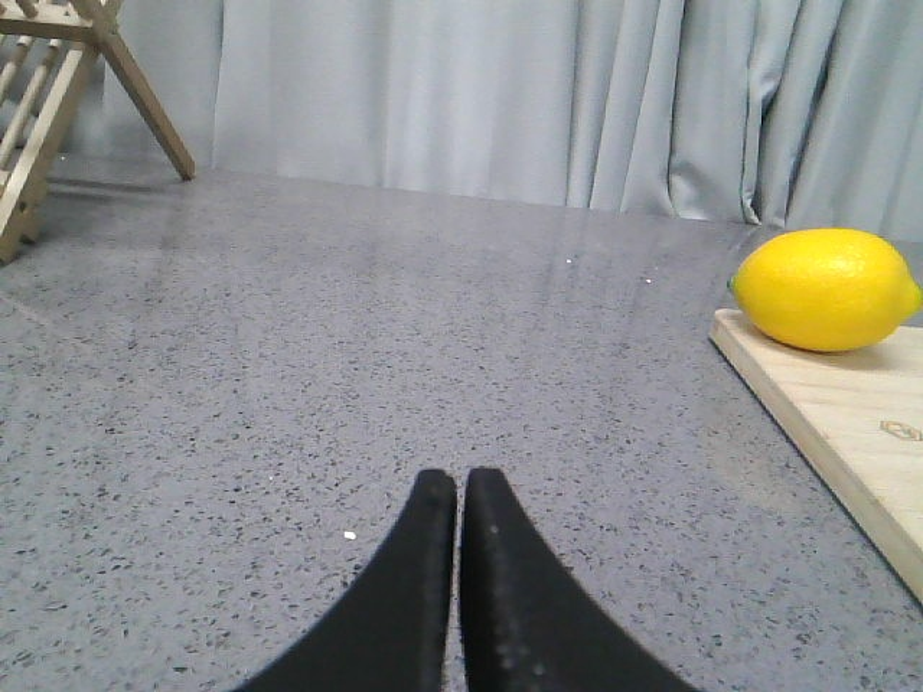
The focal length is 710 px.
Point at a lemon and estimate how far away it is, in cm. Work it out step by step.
Pixel: (822, 289)
Endpoints: (793, 230), (857, 347)
Apparent span = sqrt((857 - 793)**2 + (347 - 230)**2) = 133 px
Real span ~ 6.9 cm
Distance = focal length * real span / apparent span = 710 * 6.9 / 133 = 36.8 cm
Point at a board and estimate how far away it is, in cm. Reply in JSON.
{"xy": [847, 407], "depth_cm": 33.4}
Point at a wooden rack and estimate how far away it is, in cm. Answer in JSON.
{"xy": [78, 29], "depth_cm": 50.0}
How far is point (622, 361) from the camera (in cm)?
40.4
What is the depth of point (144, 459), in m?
0.276
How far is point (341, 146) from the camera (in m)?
0.749
